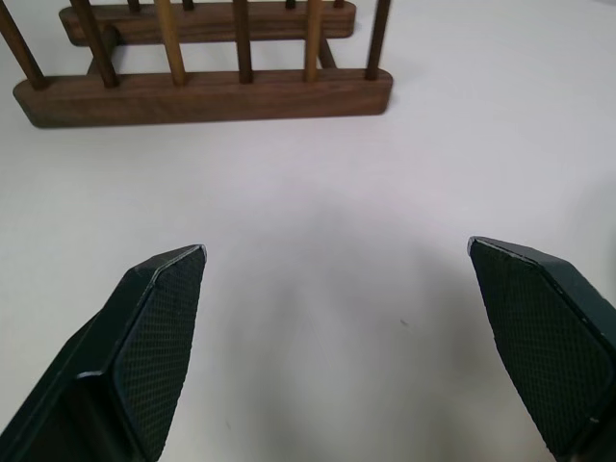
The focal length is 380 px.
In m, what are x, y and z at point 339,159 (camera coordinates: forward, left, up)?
(0.202, -0.019, 0.038)

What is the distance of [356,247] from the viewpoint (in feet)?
0.552

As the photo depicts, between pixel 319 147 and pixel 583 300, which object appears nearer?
pixel 583 300

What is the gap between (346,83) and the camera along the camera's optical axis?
0.219 m

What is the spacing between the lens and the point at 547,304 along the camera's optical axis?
7.0 centimetres

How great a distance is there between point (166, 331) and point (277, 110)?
17.1 centimetres

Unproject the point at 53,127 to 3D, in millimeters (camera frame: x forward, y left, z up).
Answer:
(213, 142, 58)

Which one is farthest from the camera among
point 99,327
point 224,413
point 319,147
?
point 319,147

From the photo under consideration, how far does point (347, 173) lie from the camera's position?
19.6cm

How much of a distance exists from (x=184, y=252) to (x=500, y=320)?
7.5 centimetres

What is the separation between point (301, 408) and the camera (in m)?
0.127

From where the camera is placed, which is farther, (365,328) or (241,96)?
(241,96)

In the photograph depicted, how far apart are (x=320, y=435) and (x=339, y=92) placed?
175mm

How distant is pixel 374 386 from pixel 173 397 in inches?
3.13

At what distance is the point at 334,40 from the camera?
0.927 ft

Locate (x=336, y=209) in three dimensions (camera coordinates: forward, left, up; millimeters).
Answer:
(182, -16, 10)

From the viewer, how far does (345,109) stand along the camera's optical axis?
224 millimetres

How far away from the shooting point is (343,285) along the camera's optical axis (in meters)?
0.157

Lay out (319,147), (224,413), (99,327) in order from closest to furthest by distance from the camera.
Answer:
1. (99,327)
2. (224,413)
3. (319,147)

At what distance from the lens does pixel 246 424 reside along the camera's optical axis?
121mm

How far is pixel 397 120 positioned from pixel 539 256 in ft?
0.531

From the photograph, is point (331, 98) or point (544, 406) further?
point (331, 98)

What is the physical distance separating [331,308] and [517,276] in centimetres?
8.1
